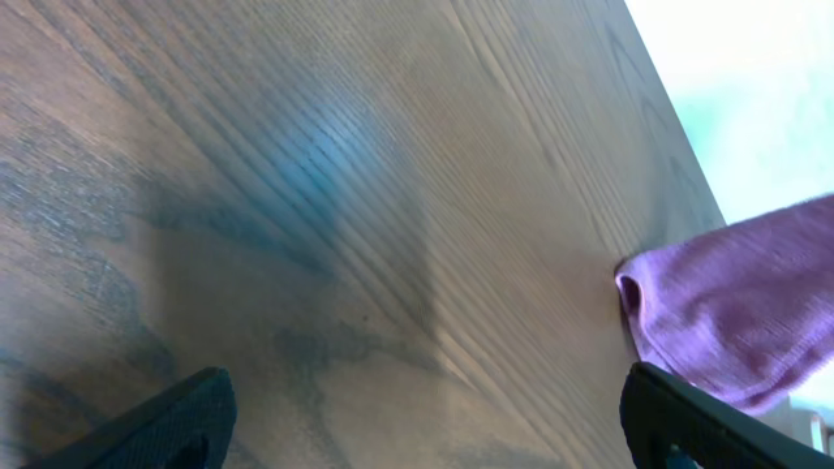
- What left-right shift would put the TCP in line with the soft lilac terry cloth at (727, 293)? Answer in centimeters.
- 24.6 cm right
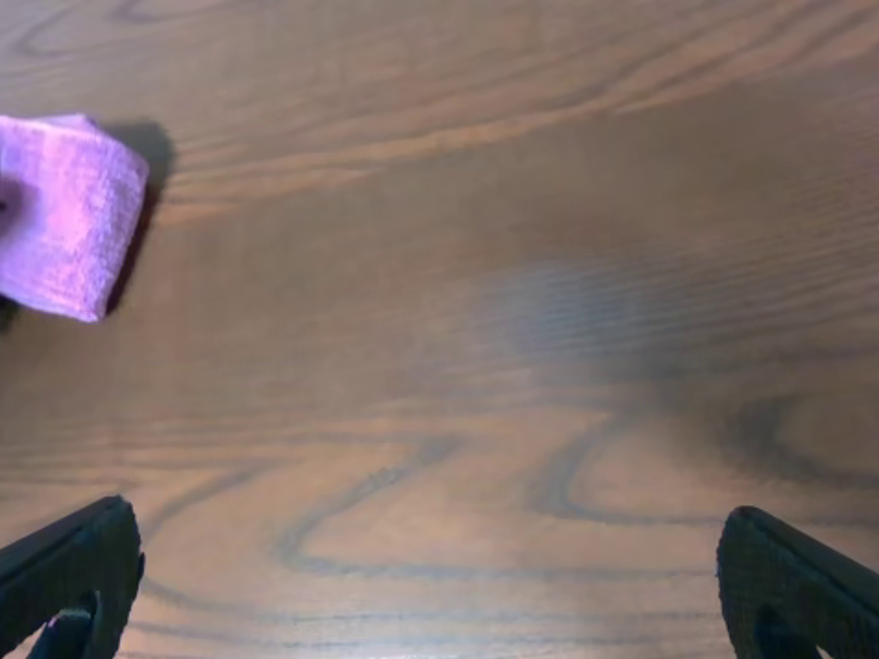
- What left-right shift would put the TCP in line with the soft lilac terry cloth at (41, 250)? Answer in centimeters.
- 25.8 cm left
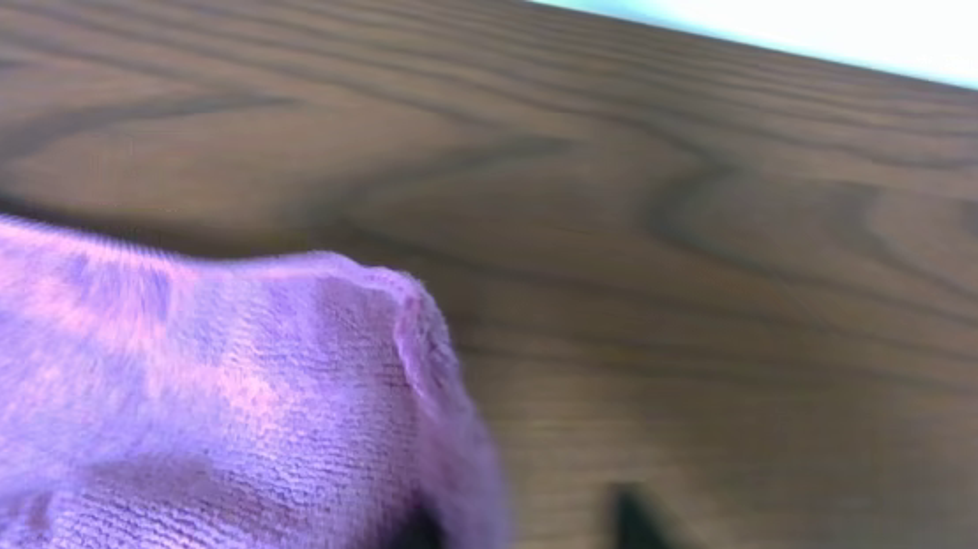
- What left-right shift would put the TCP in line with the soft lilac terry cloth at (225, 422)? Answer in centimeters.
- 9.8 cm left
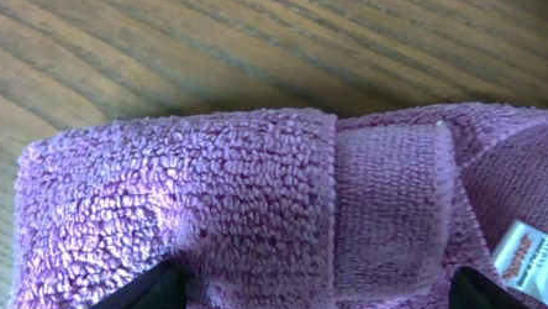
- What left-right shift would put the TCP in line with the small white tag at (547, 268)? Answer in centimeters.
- 7.0 cm right
